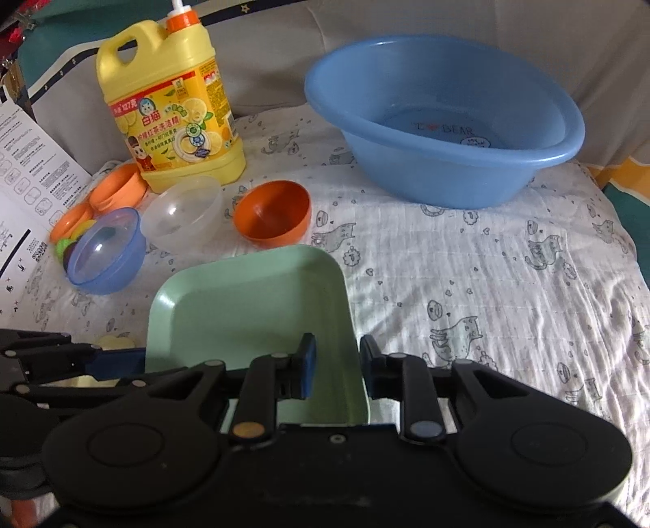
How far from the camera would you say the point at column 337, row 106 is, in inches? 8.2 inches
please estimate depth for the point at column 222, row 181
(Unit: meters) 0.326 meters
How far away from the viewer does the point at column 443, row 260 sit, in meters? 0.227 meters
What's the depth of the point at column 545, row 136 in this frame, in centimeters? 22.5 centimeters
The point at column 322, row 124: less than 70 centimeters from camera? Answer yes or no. yes
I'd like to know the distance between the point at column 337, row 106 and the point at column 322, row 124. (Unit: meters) 0.153 meters
